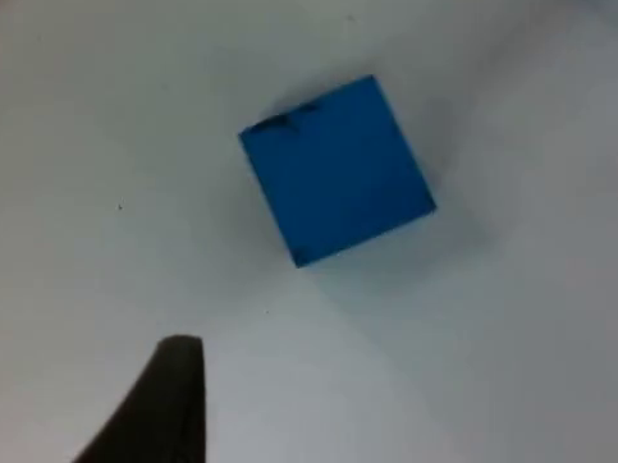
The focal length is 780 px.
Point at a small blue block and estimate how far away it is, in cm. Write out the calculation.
Pixel: (342, 180)
Opposite edges: (308, 102), (366, 239)
Size in pixels = sqrt((366 - 308)^2 + (239 - 102)^2) = 149 px
Real size: about 4.9 cm
Depth = focal length * real size / size in pixels = 780 * 4.9 / 149 = 25.7 cm
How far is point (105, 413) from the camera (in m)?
0.306
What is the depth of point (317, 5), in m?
0.315
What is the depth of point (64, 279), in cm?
31.3
